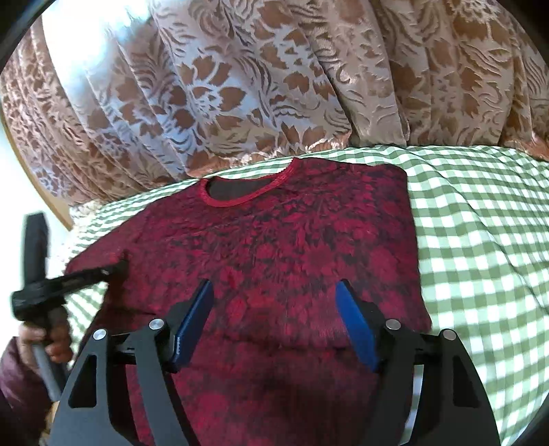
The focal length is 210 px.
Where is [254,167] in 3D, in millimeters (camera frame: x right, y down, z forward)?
(-39, -113, 379)

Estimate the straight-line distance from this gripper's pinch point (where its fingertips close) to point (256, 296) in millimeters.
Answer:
58

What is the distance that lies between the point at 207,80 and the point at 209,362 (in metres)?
0.397

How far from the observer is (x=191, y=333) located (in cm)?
7.8

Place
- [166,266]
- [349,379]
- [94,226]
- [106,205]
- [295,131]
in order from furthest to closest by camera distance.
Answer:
1. [106,205]
2. [94,226]
3. [295,131]
4. [166,266]
5. [349,379]

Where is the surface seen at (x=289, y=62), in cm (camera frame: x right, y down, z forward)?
(2.1, -25.0, 24.4)

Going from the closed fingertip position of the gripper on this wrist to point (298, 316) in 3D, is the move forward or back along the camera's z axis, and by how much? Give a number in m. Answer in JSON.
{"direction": "forward", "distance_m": 0.030}

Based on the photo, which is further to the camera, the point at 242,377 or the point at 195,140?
the point at 195,140

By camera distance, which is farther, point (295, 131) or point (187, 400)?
point (295, 131)

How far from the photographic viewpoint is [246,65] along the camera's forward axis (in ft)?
0.893

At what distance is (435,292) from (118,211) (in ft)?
2.351

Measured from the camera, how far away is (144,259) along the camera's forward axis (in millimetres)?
271

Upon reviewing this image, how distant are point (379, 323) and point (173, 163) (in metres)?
0.519

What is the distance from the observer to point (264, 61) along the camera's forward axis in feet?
0.883

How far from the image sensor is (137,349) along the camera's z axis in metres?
0.056

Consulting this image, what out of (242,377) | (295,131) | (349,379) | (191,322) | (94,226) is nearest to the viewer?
(191,322)

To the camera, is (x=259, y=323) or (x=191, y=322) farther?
(x=259, y=323)

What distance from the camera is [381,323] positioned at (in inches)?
2.97

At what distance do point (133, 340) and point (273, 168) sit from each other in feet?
1.094

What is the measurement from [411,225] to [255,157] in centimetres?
35.0

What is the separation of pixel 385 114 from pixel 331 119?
10.6 centimetres

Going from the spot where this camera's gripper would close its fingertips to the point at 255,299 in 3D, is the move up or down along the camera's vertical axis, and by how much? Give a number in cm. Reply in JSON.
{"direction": "down", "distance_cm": 2.5}

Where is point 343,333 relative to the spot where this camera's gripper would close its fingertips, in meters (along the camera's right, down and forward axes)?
(0.049, 0.040, 0.008)

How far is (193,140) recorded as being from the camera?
41.2 centimetres

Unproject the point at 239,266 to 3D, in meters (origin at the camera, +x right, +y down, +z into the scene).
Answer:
(-0.035, 0.036, 0.205)

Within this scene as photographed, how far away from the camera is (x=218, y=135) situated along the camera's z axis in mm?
403

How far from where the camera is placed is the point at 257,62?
0.915 ft
